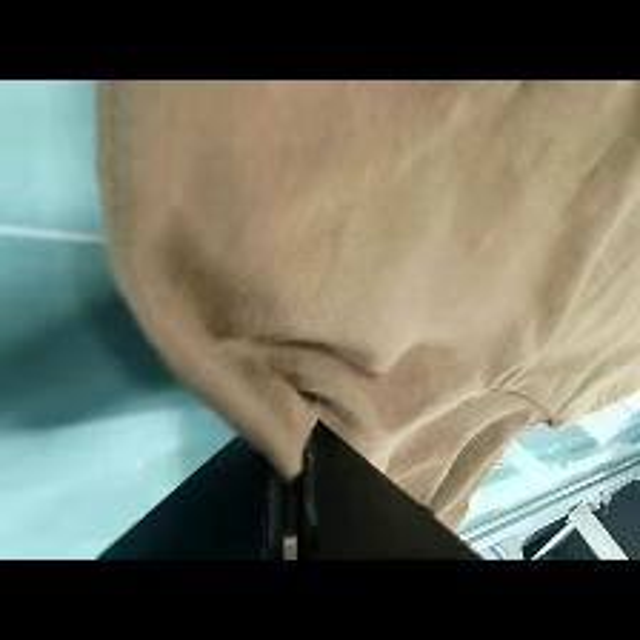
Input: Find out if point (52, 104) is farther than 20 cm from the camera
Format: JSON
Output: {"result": false}
